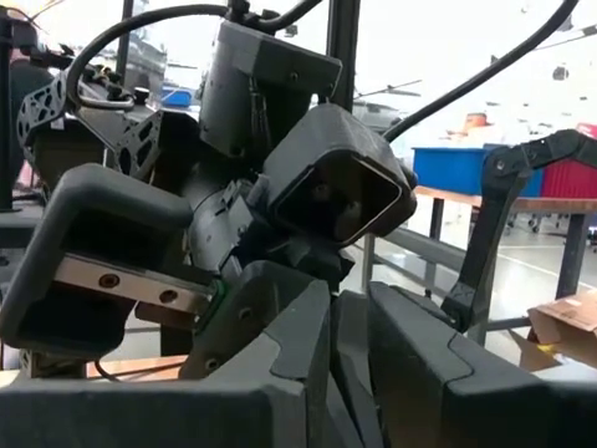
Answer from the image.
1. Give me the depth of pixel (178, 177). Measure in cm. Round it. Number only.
26
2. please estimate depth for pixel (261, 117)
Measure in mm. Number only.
207
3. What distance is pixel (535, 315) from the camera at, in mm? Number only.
1830
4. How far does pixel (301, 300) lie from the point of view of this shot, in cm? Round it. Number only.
9
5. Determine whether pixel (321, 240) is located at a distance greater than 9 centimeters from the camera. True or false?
true
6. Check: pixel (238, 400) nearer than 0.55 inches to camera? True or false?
false
